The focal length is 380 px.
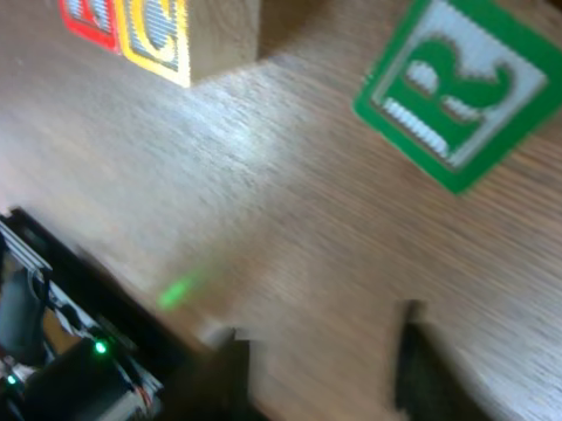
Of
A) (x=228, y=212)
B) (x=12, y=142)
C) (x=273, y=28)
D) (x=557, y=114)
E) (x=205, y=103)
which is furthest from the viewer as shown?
(x=12, y=142)

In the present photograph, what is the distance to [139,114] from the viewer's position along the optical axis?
0.607ft

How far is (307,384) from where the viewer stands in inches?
8.44

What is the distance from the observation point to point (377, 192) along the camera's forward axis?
0.122m

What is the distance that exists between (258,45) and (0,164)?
14.16 inches

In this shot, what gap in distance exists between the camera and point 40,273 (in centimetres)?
36.0

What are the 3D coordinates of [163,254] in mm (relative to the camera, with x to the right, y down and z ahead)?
(-75, 28, 247)

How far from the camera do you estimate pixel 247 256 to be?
18.8 cm

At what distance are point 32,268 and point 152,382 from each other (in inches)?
7.28

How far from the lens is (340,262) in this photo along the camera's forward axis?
0.149 meters

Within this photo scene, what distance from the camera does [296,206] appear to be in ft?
0.488

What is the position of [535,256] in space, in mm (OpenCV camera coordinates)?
(70, 13, 100)

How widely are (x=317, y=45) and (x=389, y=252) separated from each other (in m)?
0.072

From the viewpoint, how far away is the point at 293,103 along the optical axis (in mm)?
126

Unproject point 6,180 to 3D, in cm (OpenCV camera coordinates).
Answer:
(-27.0, -3.0, 38.7)

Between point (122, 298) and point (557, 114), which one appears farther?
point (122, 298)

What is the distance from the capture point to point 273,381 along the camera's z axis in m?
0.240

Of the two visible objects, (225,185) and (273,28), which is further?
(225,185)

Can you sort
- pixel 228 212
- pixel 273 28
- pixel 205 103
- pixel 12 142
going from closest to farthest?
pixel 273 28 < pixel 205 103 < pixel 228 212 < pixel 12 142

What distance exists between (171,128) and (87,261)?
239 mm

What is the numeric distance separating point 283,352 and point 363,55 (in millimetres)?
166

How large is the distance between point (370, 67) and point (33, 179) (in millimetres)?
329

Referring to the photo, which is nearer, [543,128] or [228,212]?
[543,128]
